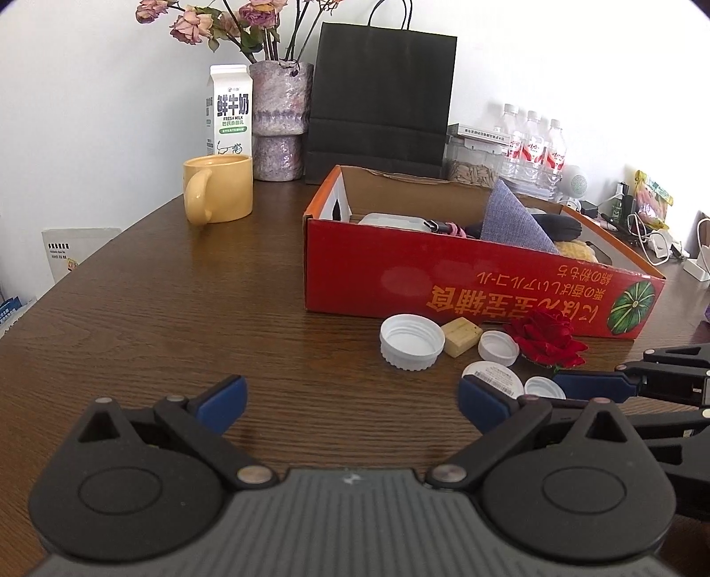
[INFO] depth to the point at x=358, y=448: 15 centimetres
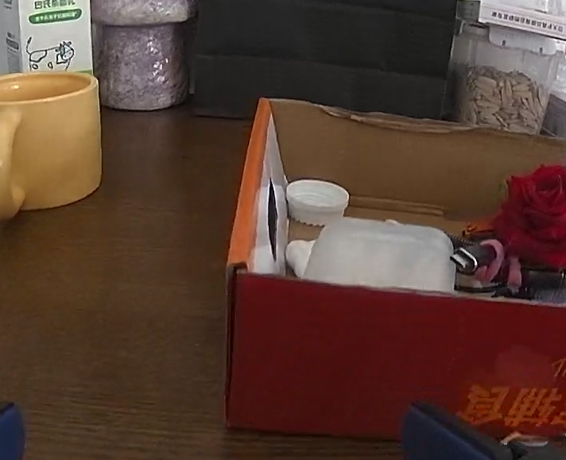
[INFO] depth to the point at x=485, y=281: 28 centimetres
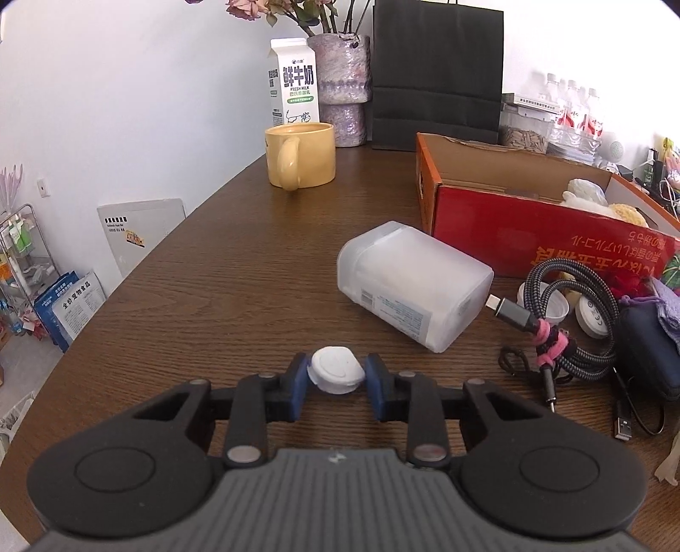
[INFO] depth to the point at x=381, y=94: 52 centimetres
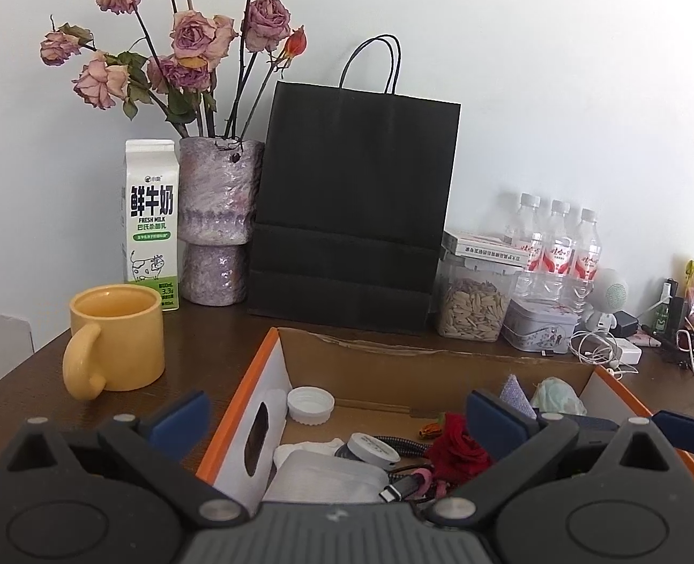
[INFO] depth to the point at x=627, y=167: 60 centimetres
